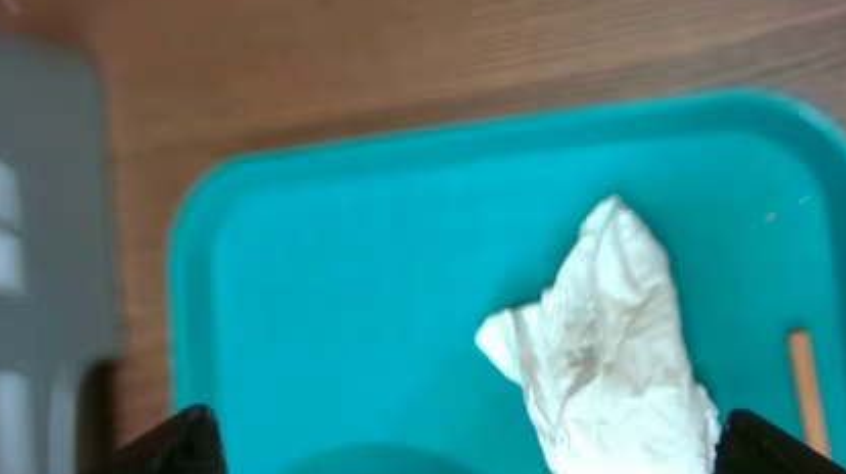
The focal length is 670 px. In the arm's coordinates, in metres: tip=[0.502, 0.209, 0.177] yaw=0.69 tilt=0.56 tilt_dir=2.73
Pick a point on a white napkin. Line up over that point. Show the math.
White napkin: at (587, 346)
Where the gripper would land: (585, 320)
Error right in the picture ≈ 0.000 m
Error up in the picture ≈ -0.009 m
Picture right, in the arm's axes = (cos(yaw), sin(yaw)) = (cos(0.69), sin(0.69)) = (0.771, 0.637)
Picture up, in the arm's axes = (-sin(yaw), cos(yaw)) = (-0.637, 0.771)
Move = error right * picture right + error up * picture up = 0.000 * (0.771, 0.637) + (-0.009) * (-0.637, 0.771) = (0.006, -0.007) m
Target = tip + move = (0.502, 0.209) + (0.006, -0.007) = (0.508, 0.202) m
Distance to move = sqrt(0.006^2 + (-0.007)^2) = 0.009 m
Lined up before moving (within 0.02 m)? 0.009 < 0.02, so yes
